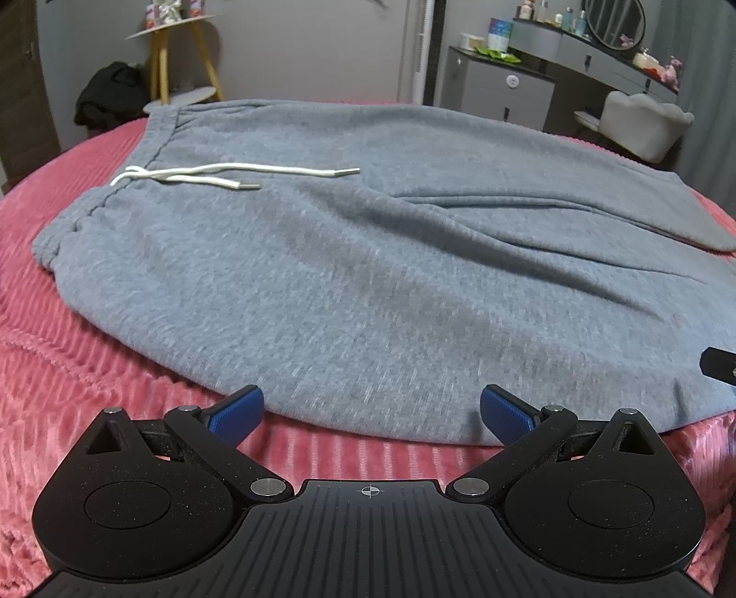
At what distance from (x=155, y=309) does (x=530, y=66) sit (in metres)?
1.646

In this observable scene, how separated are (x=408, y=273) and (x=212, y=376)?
12.6cm

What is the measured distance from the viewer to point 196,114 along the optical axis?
0.383 metres

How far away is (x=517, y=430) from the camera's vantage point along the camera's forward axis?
0.336 ft

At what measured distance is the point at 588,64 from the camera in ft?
3.164

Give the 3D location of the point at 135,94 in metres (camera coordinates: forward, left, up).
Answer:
(1.189, 1.186, 1.053)

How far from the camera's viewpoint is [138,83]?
3.927 feet

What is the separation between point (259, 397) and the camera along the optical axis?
123 millimetres

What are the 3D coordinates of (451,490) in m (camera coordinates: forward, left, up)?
(0.061, -0.017, -0.039)

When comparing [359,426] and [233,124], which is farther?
[233,124]

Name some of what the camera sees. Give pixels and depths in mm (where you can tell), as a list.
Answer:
- white drawstring [218, 181]: 273 mm
- pink ribbed blanket [69, 359]

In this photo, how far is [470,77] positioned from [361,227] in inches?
49.71

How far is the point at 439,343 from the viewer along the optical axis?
0.621ft

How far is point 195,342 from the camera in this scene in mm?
165

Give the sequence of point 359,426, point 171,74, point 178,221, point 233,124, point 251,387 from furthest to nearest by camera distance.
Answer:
point 171,74 > point 233,124 > point 178,221 > point 359,426 > point 251,387

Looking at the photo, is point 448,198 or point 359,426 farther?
point 448,198

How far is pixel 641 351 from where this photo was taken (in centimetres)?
20.3
